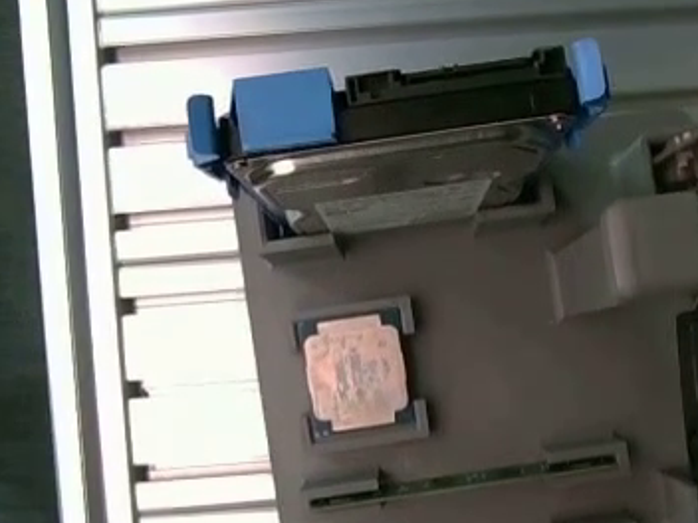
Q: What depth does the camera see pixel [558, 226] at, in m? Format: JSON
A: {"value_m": 0.358}
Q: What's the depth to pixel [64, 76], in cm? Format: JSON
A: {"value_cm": 39.7}
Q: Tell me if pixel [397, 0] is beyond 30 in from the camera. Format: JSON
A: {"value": false}
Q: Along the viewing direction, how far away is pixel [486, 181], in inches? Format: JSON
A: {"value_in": 10.8}
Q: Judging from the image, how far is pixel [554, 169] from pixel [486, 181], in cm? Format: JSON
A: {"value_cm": 10.0}
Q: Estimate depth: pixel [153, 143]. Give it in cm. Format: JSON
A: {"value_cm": 38.9}
